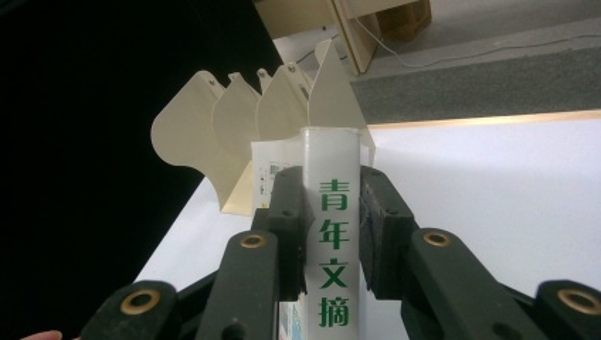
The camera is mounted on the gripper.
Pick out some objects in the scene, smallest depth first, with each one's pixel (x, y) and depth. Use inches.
1. beige bookend: [333, 102]; 12.5 in
2. beige bookend: [282, 108]; 15.1 in
3. beige bookend: [234, 128]; 16.5 in
4. beige bookend: [182, 133]; 17.2 in

